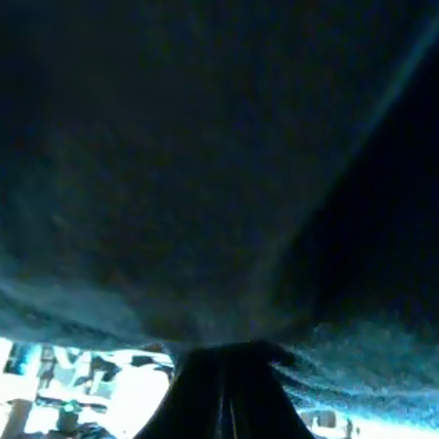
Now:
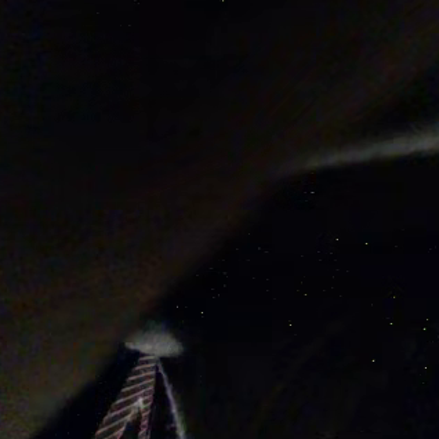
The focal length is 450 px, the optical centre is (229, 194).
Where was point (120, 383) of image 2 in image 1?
on the gripper
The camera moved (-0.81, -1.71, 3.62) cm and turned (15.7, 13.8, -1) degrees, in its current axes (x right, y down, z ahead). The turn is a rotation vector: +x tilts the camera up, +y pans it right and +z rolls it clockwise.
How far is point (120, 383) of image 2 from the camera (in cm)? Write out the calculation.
Match in image 1: it moves with the camera, so can't triangulate
Depth by eye: about 7.0 cm
